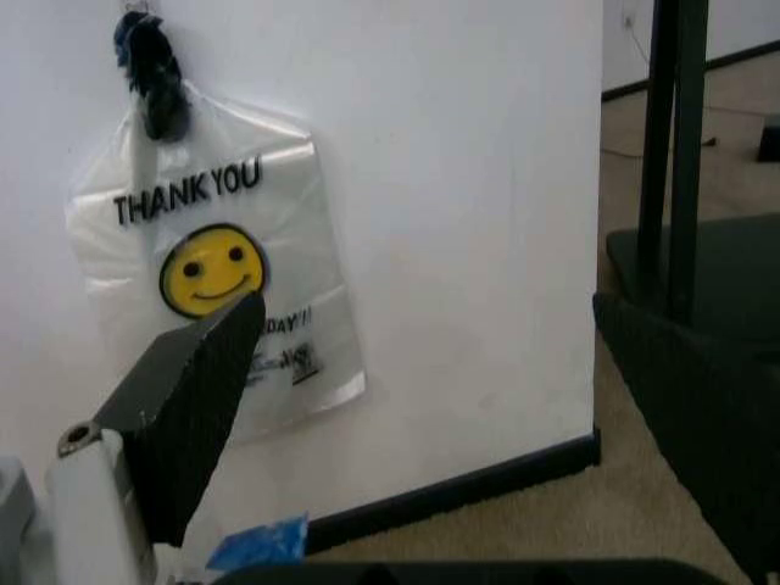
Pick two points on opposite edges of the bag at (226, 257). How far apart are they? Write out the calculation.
True span: about 30.0 cm
Edge pixels: (89, 299), (330, 226)
Span in pixels = sqrt((330 - 89)^2 + (299 - 226)^2) = 252 px
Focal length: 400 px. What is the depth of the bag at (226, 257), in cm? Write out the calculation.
Distance = focal length * true span / span in pixels = 400 * 30.0 / 252 = 47.6 cm
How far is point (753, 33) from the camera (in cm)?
242.2
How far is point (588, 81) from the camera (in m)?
0.487
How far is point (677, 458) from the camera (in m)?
0.092
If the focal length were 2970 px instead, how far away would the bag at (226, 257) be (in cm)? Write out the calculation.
Distance = focal length * true span / span in pixels = 2970 * 30.0 / 252 = 353.6 cm
